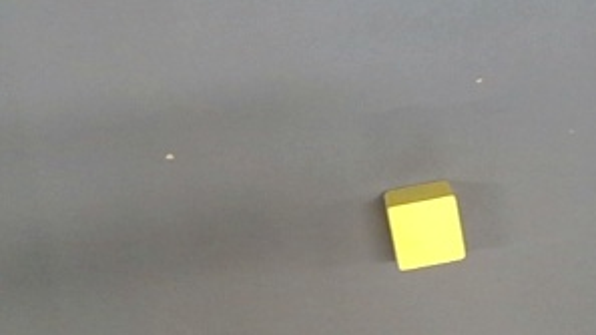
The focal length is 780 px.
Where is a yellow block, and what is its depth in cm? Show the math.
Position in the image: (424, 213)
Endpoints: (418, 185), (432, 265)
Size in the image = sqrt((432 - 418)**2 + (265 - 185)**2) = 81 px
True size ~ 6.1 cm
Depth = focal length * true size / size in the image = 780 * 6.1 / 81 = 58.7 cm
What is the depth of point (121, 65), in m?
0.599
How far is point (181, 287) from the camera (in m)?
0.629
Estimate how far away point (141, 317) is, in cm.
63.3
